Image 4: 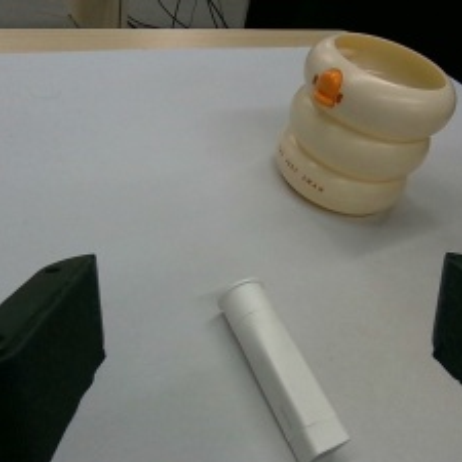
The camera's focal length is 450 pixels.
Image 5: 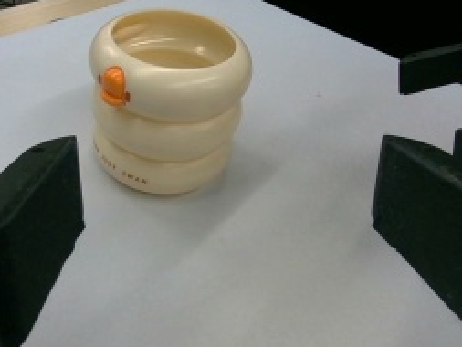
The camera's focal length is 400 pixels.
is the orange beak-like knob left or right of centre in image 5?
left
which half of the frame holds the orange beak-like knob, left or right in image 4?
right
